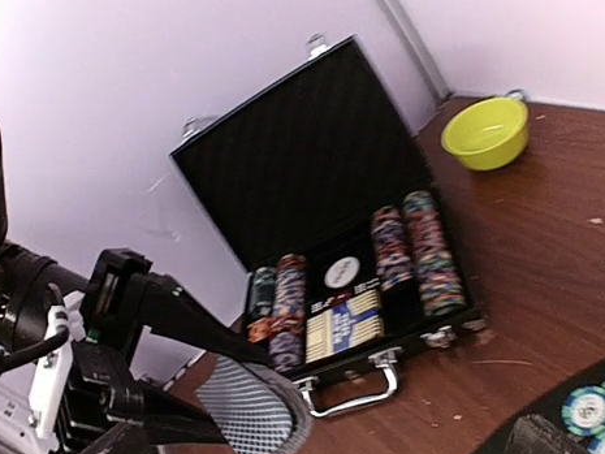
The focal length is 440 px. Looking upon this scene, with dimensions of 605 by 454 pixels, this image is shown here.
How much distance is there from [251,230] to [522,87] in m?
0.457

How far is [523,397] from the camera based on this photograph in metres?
0.314

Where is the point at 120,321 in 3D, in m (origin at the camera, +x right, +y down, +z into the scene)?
(-0.086, 0.045, 0.193)

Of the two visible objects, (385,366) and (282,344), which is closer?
(385,366)

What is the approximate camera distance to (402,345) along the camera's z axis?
0.400 m

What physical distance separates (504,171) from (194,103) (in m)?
0.428

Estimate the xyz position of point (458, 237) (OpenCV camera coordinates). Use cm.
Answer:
(17.9, 1.3, 48.7)

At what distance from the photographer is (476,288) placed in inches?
16.63

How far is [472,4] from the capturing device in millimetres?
540

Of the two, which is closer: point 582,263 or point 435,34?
point 582,263

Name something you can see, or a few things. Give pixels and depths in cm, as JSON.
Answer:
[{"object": "black chip case", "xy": [303, 160], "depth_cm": 56.6}, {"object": "shiny metal handle", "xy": [353, 402], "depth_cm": 40.8}, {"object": "yellow-green bowl", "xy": [487, 132], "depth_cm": 55.1}]

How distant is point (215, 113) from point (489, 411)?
514 millimetres

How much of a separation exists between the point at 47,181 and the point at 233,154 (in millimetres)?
264

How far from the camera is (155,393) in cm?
22.5

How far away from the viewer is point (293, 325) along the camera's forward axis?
50.0 centimetres

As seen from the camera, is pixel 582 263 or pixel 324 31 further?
pixel 324 31

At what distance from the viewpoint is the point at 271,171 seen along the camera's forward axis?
1.903 ft

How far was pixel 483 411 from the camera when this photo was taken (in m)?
0.329
